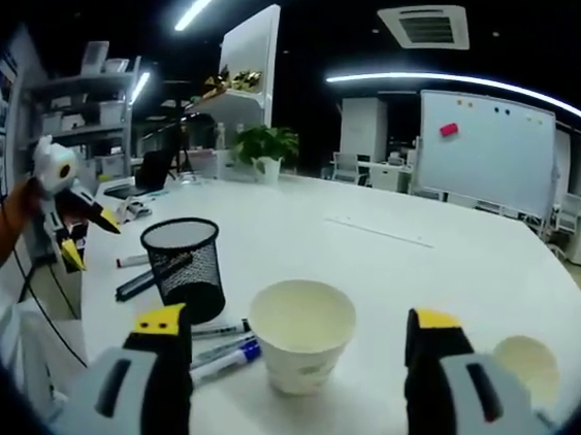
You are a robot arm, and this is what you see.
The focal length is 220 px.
(1) Point to any markers.
Solution: (222, 346)
(2) How far away from the viewer does the paper cup at (301, 334) sit? Roughly is fine. Don't use digits.
Solution: One hundred fifteen millimetres
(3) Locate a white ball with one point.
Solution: White ball not found
